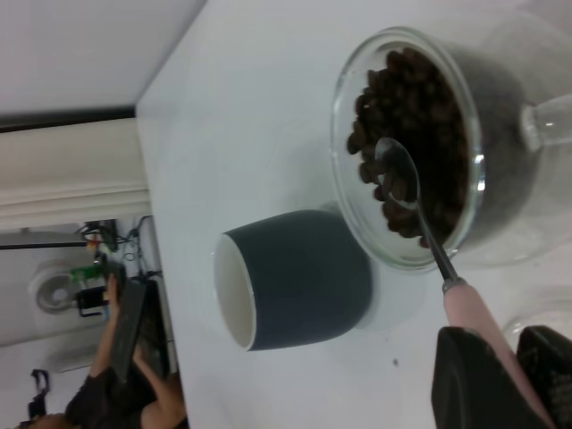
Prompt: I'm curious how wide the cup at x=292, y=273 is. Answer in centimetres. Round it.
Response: I'd estimate 11 centimetres.

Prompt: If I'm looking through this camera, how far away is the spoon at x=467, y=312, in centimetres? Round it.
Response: It's 14 centimetres away.

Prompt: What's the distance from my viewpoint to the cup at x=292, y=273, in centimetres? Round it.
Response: About 34 centimetres.

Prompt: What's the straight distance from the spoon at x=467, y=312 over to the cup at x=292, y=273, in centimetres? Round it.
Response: ~20 centimetres

